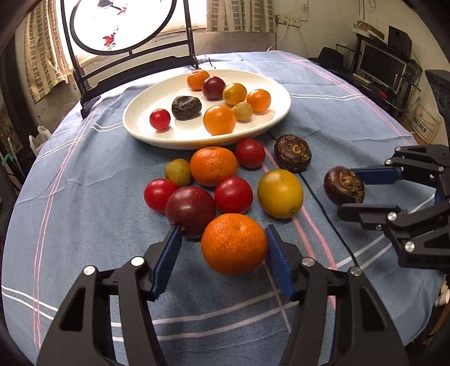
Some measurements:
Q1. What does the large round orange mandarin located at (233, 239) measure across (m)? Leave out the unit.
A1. 0.042

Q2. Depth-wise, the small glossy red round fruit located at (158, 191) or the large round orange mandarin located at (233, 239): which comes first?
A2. large round orange mandarin

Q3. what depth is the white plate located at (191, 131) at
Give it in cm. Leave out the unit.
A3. 21.5

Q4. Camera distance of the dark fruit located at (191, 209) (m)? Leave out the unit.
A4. 0.113

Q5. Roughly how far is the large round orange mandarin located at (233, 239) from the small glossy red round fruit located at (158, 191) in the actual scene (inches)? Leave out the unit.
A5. 2.9

